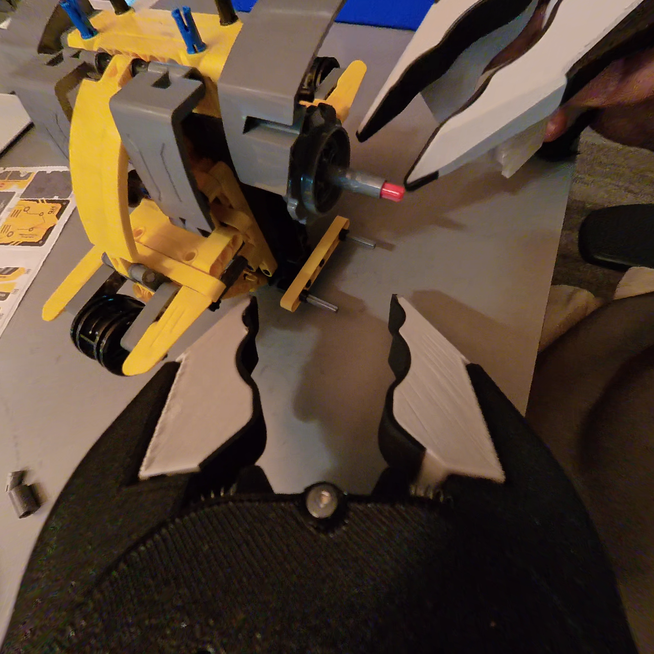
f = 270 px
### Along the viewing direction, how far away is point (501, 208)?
19 centimeters

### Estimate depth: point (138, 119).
7 centimeters

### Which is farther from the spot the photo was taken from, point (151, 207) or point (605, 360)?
point (605, 360)

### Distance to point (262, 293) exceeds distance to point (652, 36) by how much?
9 centimeters

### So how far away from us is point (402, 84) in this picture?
14 centimeters

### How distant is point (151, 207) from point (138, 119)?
5 centimeters

